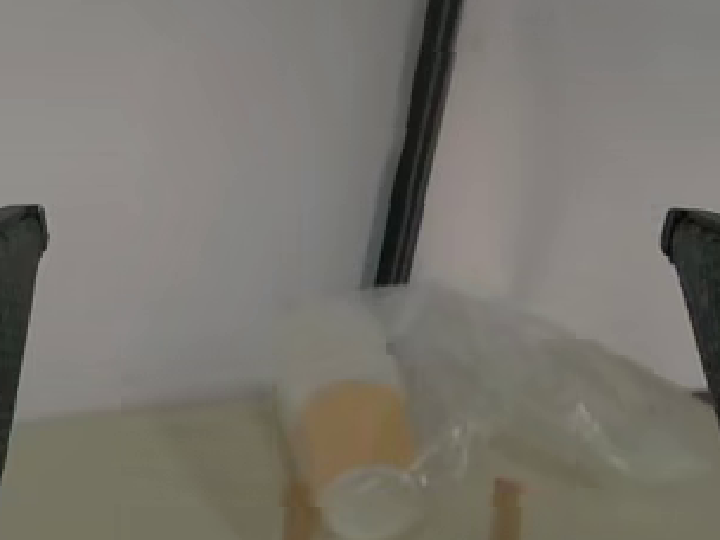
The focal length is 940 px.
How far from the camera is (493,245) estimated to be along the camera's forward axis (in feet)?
2.526

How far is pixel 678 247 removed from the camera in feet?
0.341

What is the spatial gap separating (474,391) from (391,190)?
0.205 meters

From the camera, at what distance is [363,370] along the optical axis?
0.587m

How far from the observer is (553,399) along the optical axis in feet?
2.003

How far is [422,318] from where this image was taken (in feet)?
2.175

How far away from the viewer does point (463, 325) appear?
2.210 ft

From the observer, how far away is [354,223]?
0.744 meters

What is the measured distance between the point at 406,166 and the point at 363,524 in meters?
0.312

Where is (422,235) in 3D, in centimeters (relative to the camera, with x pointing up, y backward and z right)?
(2.8, -74.6, 4.8)

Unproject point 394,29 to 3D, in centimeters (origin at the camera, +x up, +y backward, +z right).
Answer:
(18.5, -70.9, 2.6)

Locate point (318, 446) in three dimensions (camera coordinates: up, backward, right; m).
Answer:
(-0.096, -0.530, -0.024)

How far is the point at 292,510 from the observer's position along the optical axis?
1.780 feet

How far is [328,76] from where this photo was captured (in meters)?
0.693
